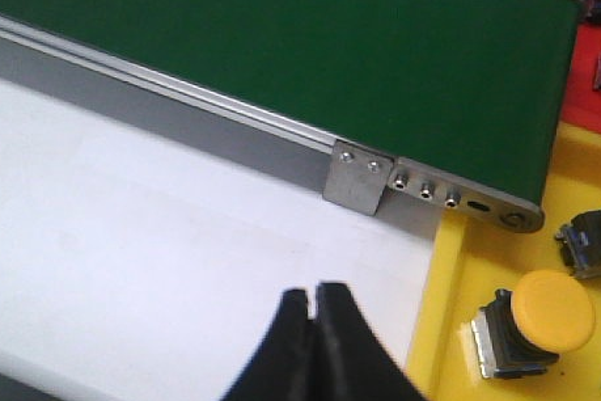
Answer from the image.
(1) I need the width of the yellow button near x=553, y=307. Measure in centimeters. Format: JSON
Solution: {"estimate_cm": 3.7}
